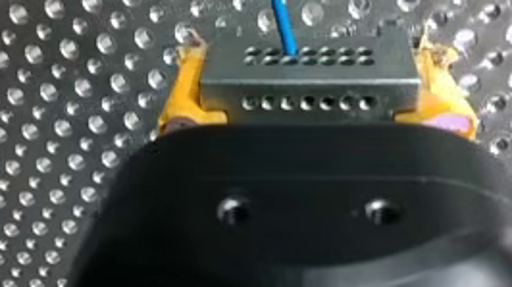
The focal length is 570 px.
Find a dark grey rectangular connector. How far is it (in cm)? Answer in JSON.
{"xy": [349, 81], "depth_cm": 12.3}
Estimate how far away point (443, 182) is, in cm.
8.0
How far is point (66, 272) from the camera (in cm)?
34.5
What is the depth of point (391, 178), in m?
0.080
